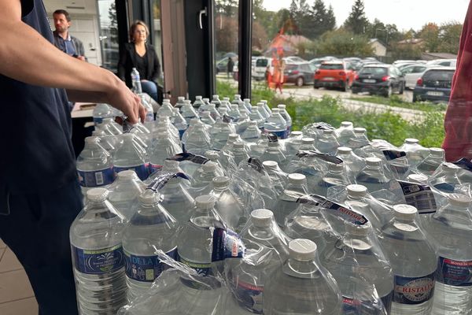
Hey, how wide's the white bottle cap at pixel 302,250?
Answer:
Roughly 1.2 in.
width of the plastic water bottle at pixel 147,243?
Answer:
Roughly 3.0 in.
How far does the plastic water bottle at pixel 147,243 lie from the point of view of this shot?
Answer:
Roughly 29.1 in.
Guess how far the white bottle cap at pixel 302,250 is from the lens.
Answer:
Roughly 24.1 in.
Can you tell how far the bottle label at pixel 334,209 is from the camera?
Answer:
Roughly 26.6 in.
The bottle label at pixel 334,209 and the plastic water bottle at pixel 147,243: distance?
Answer:
Roughly 10.4 in.
